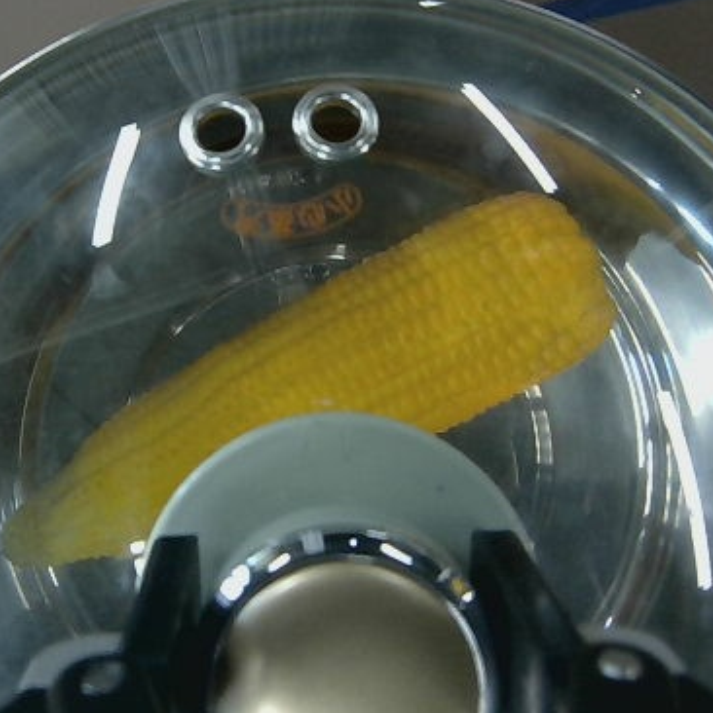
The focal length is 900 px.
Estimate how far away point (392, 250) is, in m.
0.24
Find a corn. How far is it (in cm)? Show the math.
Location: (487, 302)
Edges: (7, 553), (592, 248)
Apparent span = √((592 - 7)² + (553 - 248)²) = 660 px
Physical span ≈ 17.2 cm
Depth = focal length × physical span / apparent span = 900 × 17.2 / 660 = 23.5 cm
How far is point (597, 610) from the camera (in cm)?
25.5
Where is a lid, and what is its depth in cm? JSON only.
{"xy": [172, 172], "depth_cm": 23.6}
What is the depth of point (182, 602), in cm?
13.4
